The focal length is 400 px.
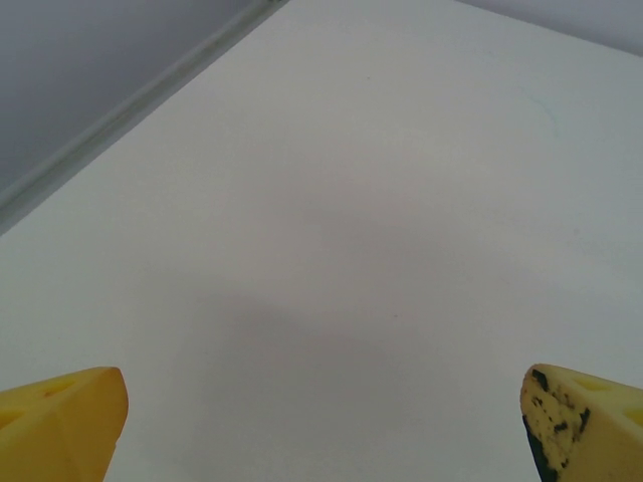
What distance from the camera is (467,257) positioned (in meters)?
0.223

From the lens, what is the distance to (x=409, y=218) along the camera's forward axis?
0.236 meters

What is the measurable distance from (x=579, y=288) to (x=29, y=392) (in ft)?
0.806

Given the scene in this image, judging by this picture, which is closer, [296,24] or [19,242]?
[19,242]

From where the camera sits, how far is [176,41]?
0.340m

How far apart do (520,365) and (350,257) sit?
0.328 feet

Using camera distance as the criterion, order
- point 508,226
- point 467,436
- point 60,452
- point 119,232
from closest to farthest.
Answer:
point 60,452 < point 467,436 < point 119,232 < point 508,226

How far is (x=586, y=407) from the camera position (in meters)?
0.071

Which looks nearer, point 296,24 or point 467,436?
point 467,436

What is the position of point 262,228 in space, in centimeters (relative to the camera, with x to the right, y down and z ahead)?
(-3.1, -0.7, 22.4)

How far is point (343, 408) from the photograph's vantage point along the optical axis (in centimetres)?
17.4

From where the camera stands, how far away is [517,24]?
373mm

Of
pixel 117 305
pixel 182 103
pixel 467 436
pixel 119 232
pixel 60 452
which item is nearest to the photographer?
pixel 60 452

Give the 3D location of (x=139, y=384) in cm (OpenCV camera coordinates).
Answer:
(-8.0, 6.4, 17.4)

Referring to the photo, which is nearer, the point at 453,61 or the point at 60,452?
the point at 60,452

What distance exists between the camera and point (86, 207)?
0.738 ft

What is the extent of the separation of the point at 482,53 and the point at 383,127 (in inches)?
5.65

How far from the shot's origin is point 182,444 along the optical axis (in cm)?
16.2

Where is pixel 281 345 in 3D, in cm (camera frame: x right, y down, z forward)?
(-1.7, 5.0, 18.8)

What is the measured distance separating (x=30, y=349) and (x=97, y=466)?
0.126 m

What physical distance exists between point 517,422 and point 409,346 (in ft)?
0.186

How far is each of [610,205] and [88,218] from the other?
0.321 metres

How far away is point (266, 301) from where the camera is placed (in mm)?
200
